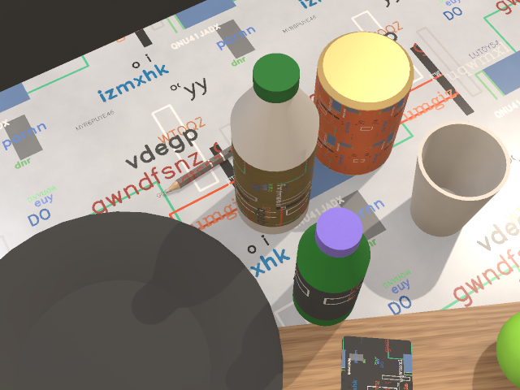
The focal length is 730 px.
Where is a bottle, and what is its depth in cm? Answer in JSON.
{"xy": [331, 267], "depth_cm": 48.4}
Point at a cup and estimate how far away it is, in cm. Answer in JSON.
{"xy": [458, 172], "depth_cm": 60.4}
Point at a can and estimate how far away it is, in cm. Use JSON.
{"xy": [360, 101], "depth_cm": 54.1}
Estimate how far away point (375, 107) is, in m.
0.542
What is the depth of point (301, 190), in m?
0.559
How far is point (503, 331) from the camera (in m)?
0.537
